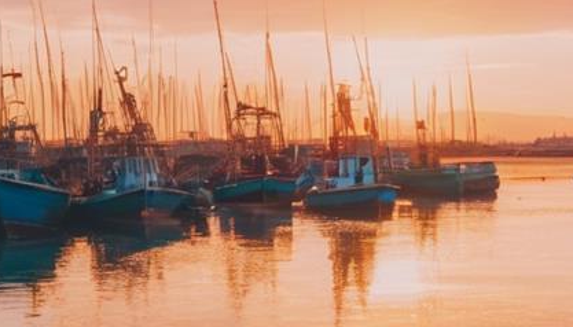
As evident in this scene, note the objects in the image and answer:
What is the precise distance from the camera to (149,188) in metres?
62.4

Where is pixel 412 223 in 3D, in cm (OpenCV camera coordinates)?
(646, 306, 6048)

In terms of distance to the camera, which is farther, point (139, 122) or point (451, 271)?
point (139, 122)

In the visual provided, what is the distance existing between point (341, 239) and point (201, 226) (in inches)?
537

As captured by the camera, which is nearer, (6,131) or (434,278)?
(434,278)

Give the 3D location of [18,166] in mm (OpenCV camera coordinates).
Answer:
(-14639, 225, 66605)

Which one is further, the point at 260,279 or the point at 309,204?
the point at 309,204

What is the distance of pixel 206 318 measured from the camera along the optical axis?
24201 mm

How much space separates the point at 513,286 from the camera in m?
29.0

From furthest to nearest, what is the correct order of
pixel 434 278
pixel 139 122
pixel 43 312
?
pixel 139 122 → pixel 434 278 → pixel 43 312

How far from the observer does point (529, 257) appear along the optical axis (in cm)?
3758

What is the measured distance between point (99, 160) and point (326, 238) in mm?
26047

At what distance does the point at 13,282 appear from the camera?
32601 millimetres

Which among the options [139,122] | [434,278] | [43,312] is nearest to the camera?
[43,312]

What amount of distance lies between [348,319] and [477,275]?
9.49 metres

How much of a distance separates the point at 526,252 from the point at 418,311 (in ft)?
53.4

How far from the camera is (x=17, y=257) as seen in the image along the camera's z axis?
4121cm

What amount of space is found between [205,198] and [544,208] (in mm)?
21296

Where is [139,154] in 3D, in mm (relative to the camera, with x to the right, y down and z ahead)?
(-8200, -475, 67590)

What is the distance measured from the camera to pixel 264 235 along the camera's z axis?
168 feet

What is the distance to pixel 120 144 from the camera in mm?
66300

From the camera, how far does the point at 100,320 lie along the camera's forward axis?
24.0m

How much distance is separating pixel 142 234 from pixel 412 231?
39.9 ft
